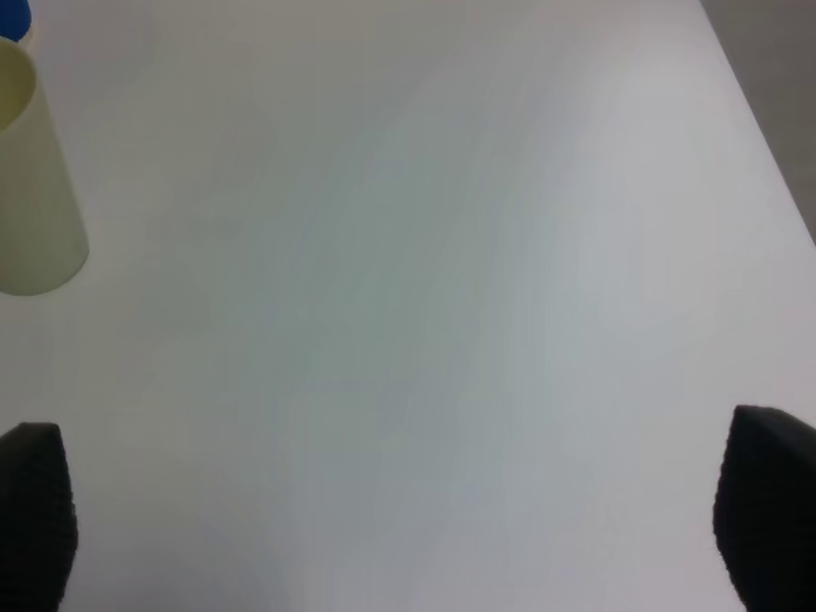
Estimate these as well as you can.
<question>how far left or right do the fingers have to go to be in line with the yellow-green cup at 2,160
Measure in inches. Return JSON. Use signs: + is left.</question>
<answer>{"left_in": 5.8}</answer>
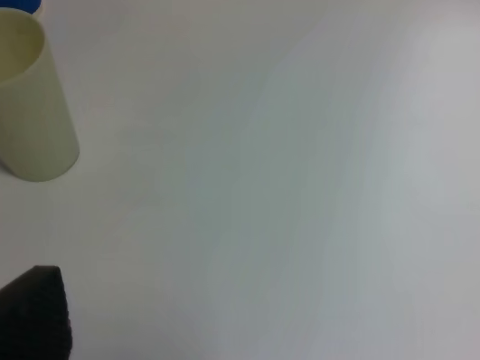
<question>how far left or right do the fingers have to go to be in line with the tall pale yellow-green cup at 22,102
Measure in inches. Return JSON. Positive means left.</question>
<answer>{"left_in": 5.9}</answer>
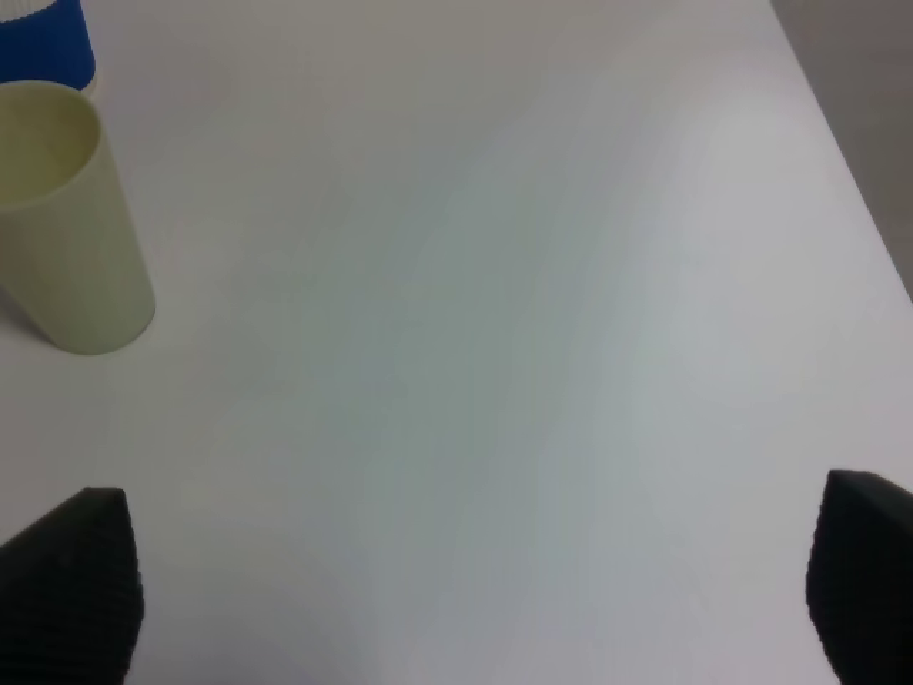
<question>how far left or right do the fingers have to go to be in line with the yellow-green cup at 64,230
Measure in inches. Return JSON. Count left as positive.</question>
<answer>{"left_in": 5.9}</answer>
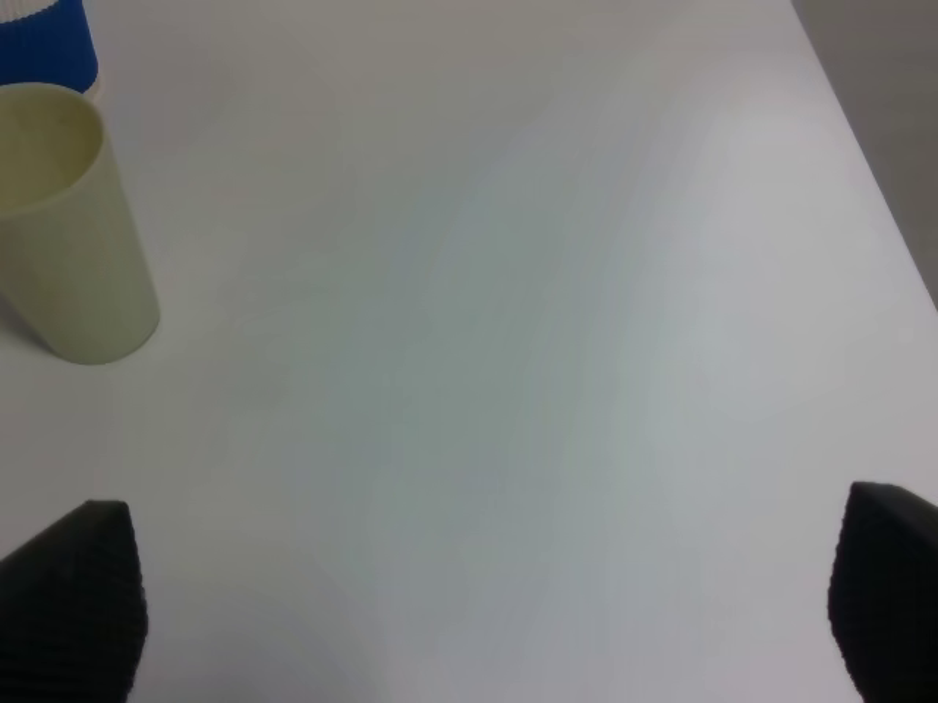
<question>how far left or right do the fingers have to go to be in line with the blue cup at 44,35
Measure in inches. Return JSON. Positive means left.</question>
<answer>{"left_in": 8.2}</answer>
